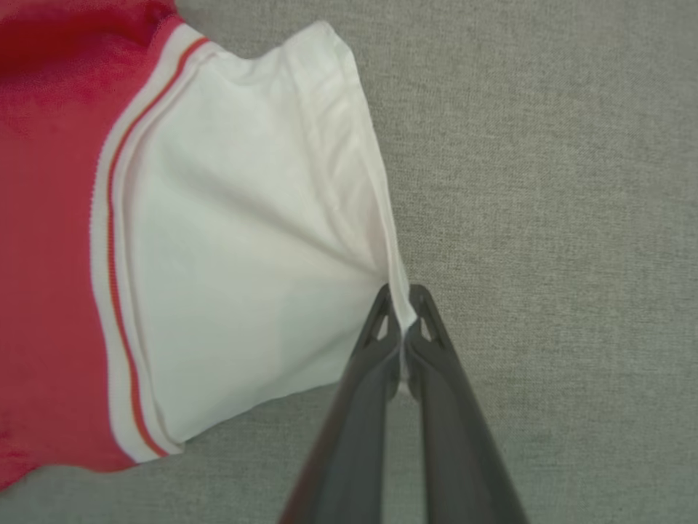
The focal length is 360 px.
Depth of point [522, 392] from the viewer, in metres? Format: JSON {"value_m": 0.139}
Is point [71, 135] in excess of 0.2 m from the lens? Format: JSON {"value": false}
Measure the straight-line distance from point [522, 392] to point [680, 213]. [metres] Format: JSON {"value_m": 0.110}
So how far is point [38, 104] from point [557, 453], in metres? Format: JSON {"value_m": 0.252}
